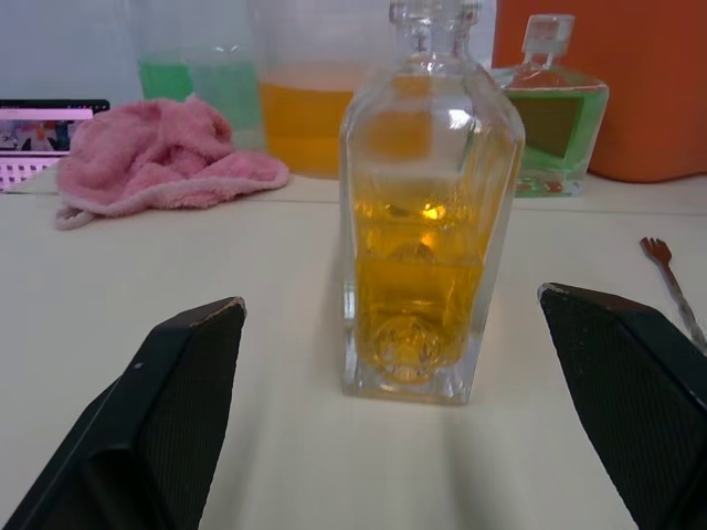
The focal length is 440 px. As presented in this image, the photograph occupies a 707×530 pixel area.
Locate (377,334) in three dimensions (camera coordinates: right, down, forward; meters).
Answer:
(0.010, 0.027, 0.168)

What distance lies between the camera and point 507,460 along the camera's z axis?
15.3 centimetres

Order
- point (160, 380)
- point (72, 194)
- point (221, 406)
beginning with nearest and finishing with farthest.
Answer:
point (160, 380), point (221, 406), point (72, 194)

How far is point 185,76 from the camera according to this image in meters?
0.41

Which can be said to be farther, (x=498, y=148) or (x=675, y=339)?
(x=498, y=148)

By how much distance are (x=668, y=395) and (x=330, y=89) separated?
0.32 meters

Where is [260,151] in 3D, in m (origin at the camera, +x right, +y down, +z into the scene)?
(-0.083, -0.101, 0.393)

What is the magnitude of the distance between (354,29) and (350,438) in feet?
0.93

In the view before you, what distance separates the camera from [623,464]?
0.234 feet

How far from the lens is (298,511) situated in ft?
0.45

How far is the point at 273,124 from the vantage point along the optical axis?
371mm

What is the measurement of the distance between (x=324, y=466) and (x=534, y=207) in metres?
0.27

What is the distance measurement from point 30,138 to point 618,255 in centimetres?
74.9

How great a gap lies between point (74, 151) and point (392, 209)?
32.7cm

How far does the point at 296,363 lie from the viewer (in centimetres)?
19.2

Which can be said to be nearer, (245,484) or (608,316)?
(608,316)

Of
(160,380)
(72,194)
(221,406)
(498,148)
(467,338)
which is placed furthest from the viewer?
(72,194)

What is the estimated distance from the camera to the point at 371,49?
12.74 inches

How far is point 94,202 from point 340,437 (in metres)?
0.26

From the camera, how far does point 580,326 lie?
8.5 cm

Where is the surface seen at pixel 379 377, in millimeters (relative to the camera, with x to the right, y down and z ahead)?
(11, 46, 177)

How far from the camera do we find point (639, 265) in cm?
26.7

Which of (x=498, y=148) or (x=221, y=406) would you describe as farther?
(x=498, y=148)
